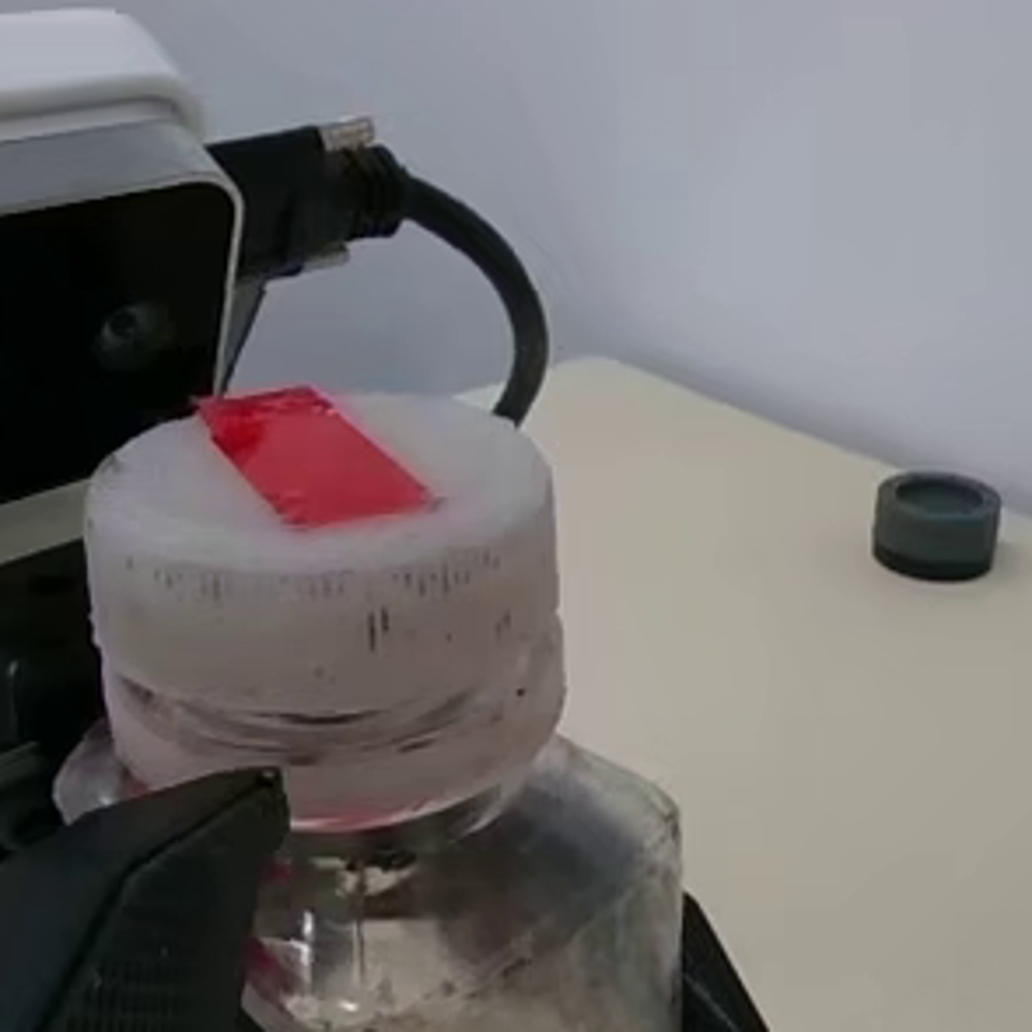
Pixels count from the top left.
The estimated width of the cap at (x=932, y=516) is 6.2 centimeters.
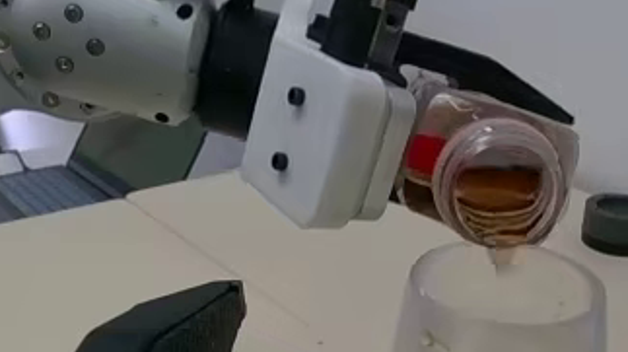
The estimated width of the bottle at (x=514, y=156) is 5.2 centimeters.
